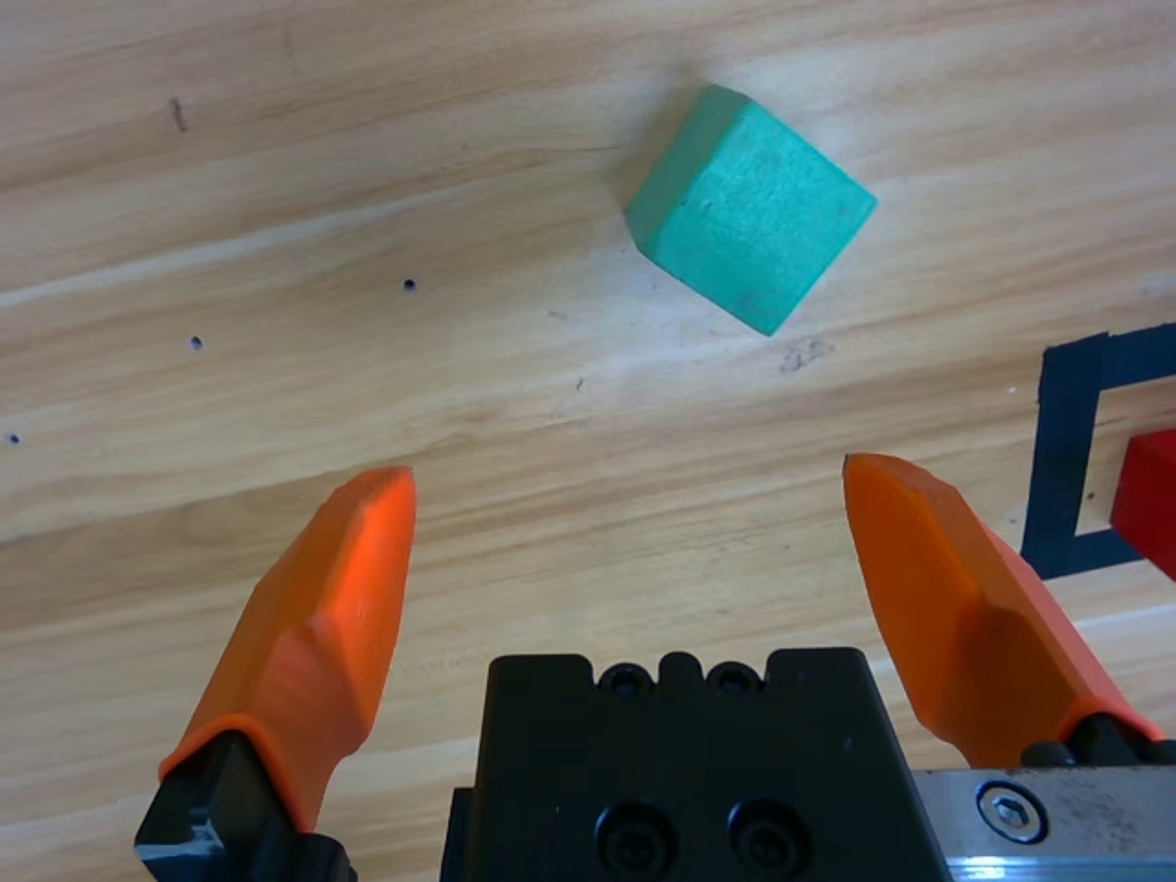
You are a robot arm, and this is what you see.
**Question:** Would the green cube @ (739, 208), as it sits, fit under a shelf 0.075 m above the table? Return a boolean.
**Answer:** true

